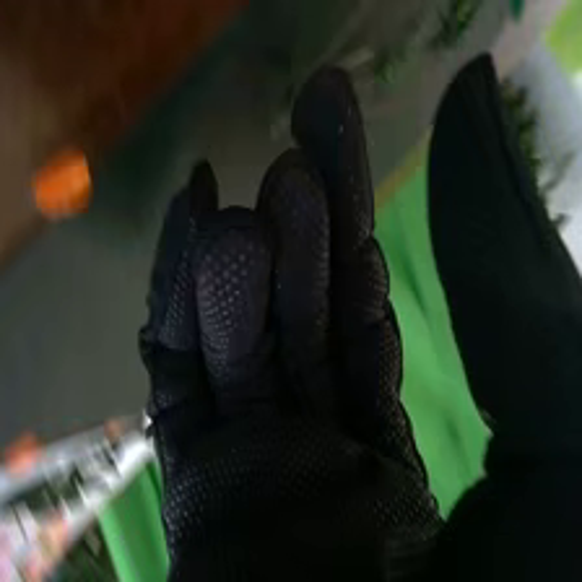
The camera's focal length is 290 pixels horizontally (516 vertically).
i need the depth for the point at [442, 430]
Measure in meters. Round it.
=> About 1.35 meters from the camera.
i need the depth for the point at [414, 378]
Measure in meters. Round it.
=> About 1.37 meters from the camera.
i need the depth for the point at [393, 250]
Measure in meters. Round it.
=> About 1.38 meters from the camera.
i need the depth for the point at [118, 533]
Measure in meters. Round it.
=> About 1.41 meters from the camera.
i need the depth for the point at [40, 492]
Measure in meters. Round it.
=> About 0.24 meters from the camera.
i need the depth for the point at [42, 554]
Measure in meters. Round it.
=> About 0.31 meters from the camera.
